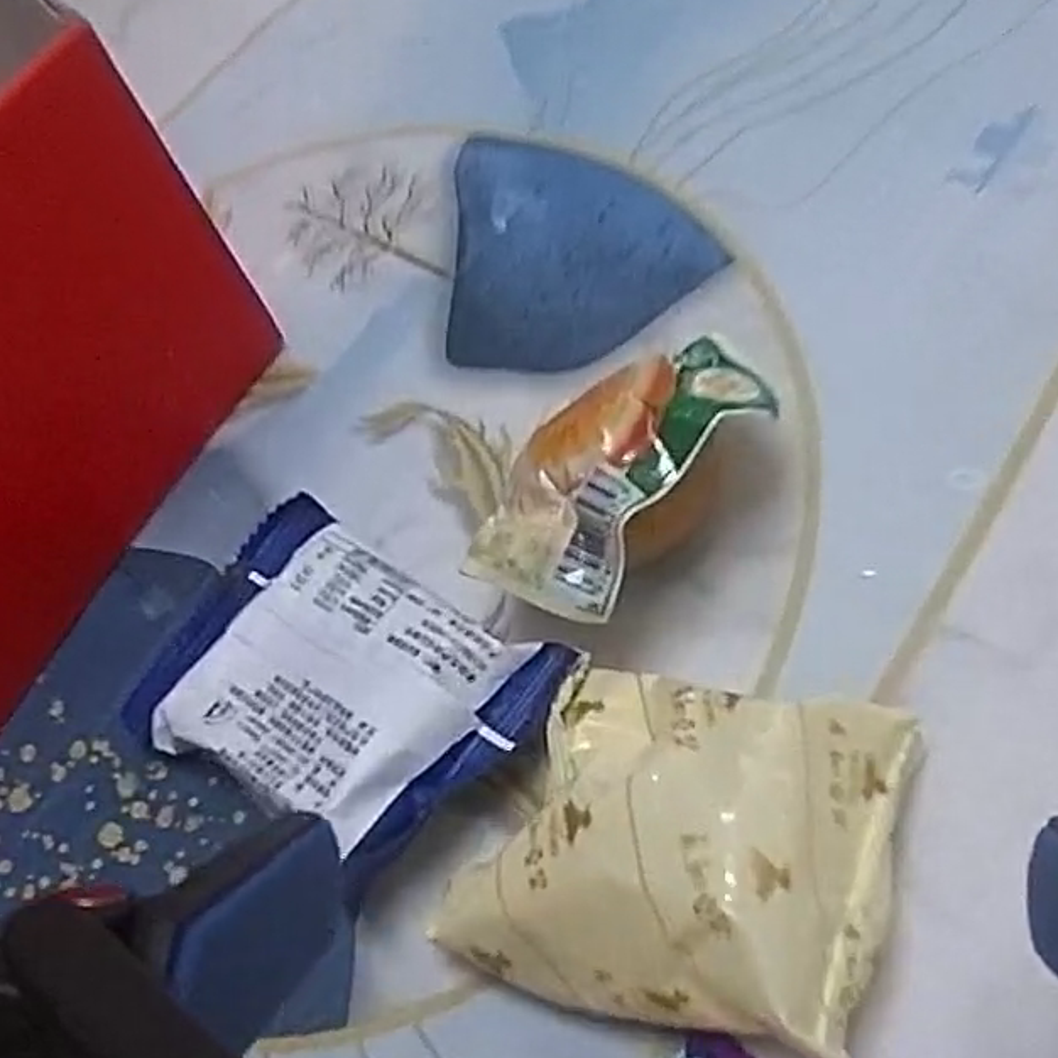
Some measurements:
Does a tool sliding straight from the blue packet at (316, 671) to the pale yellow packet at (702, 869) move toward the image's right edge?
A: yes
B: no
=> A
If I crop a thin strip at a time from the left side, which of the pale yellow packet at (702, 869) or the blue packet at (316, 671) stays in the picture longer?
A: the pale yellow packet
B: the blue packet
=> A
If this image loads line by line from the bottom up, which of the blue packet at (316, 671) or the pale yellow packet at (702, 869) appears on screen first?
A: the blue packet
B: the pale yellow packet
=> B
